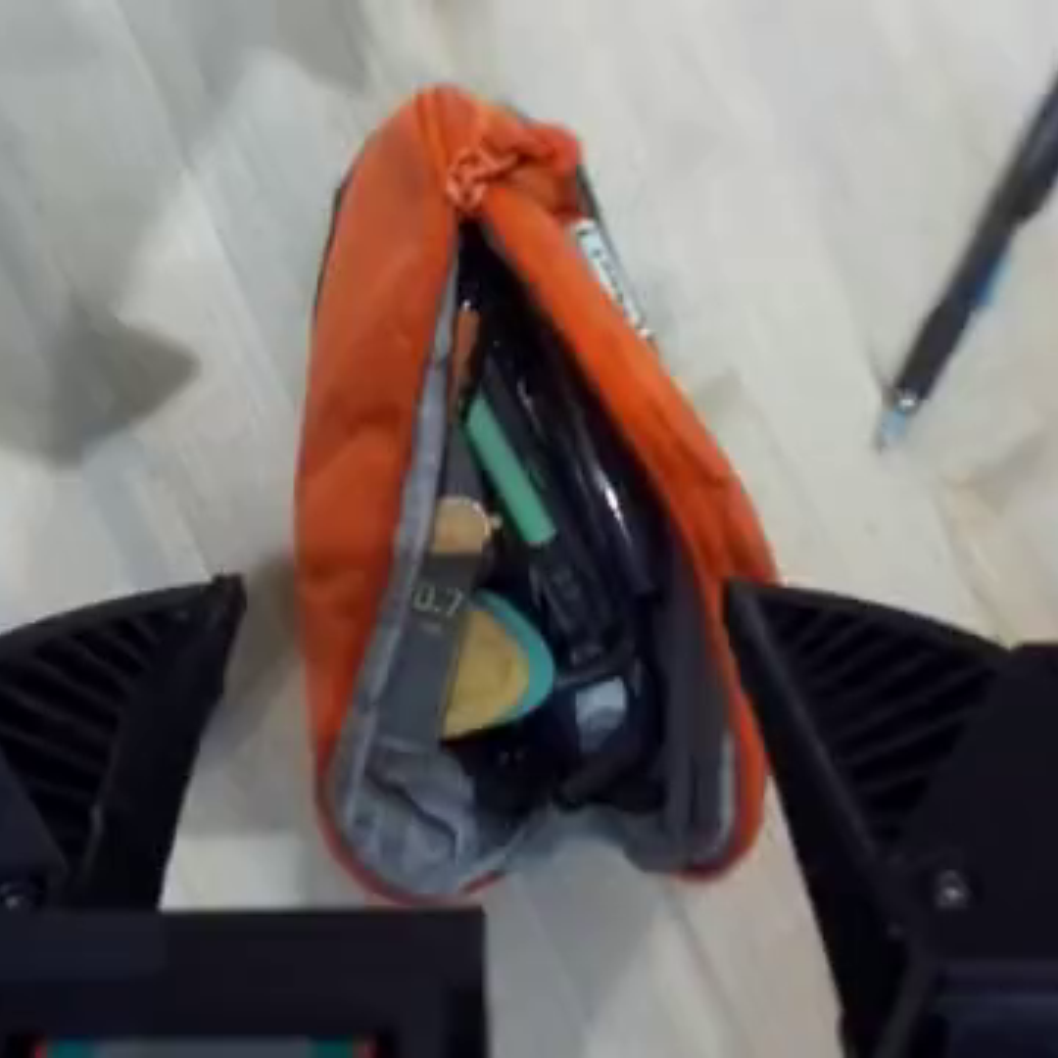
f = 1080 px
(1) How long is the bag @ (527,527) physically? No need to be exact. Tell me briefly.
Solution: around 20 centimetres
(2) Tell me if the bag @ (527,527) is wider than 7 centimetres. Write 1 for yes and 0 for no.
Solution: 1
(3) The bag @ (527,527) is how far from the slim dark pen @ (1056,130)? No need to be exact. Tell me briefly.
Solution: Somewhere around 22 centimetres.
(4) I'd like the distance from the camera to the slim dark pen @ (1056,130). No need to be exact. Tell me briefly.
Solution: 35 centimetres or so.
